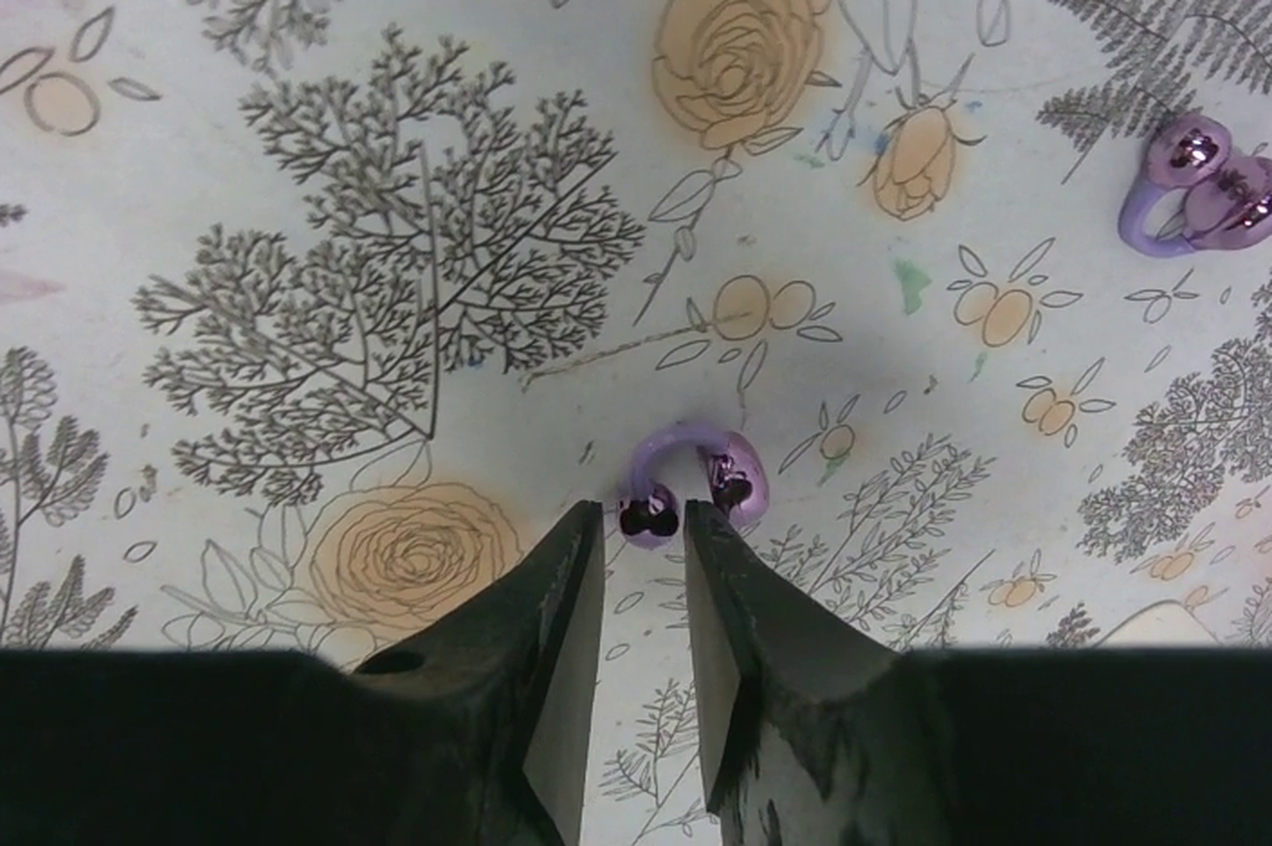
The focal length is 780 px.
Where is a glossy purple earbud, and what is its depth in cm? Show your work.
Location: (1242, 188)
Opposite edges: (1145, 166), (1262, 240)
Span in pixels = √((1262 - 1145)² + (240 - 166)²) = 138 px
Actual span ≈ 2.7 cm
Distance from the camera = focal length · actual span / span in pixels = 780 · 2.7 / 138 = 15.3 cm
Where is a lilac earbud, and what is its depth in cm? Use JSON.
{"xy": [726, 454], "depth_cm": 15.4}
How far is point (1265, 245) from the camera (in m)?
0.173
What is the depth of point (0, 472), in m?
0.117
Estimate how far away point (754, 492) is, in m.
0.157
